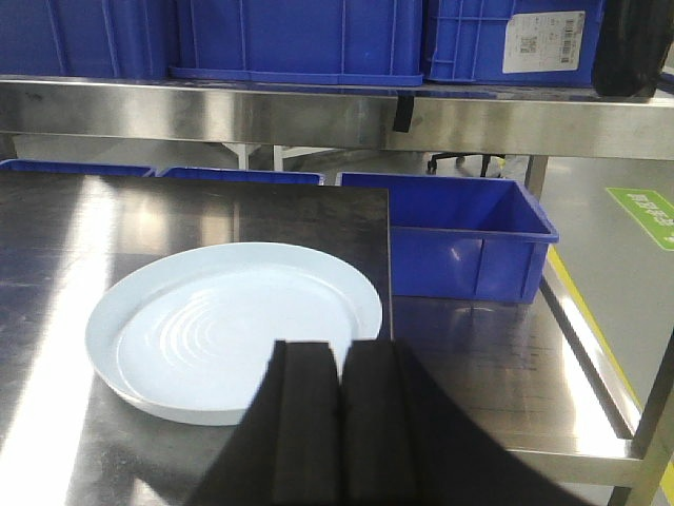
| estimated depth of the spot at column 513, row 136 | 21.7 inches |
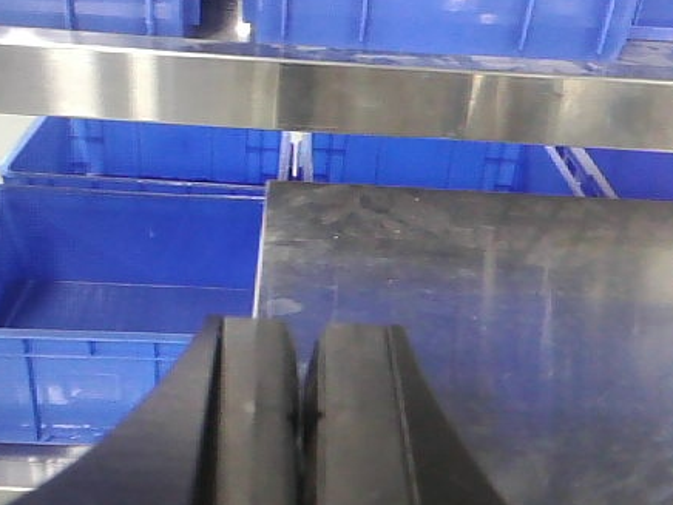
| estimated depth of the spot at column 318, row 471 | 3.3 inches |
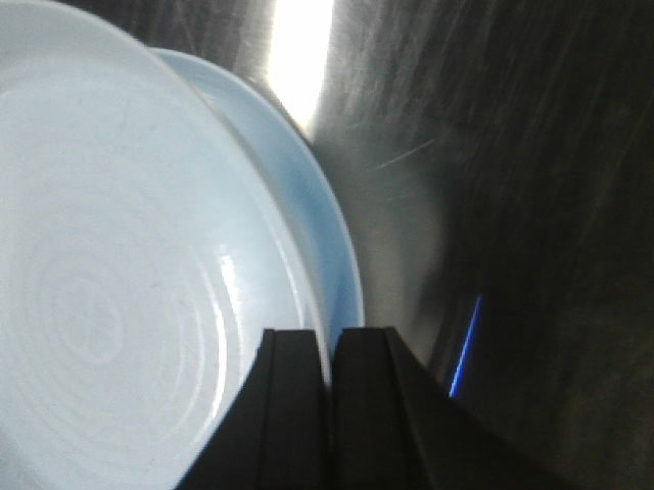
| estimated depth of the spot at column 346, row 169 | 7.0 inches |
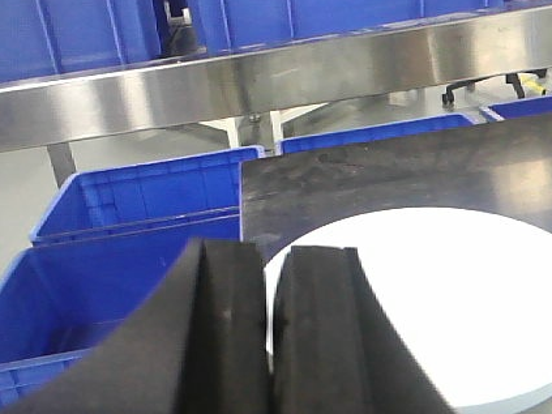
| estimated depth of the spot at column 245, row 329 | 3.8 inches |
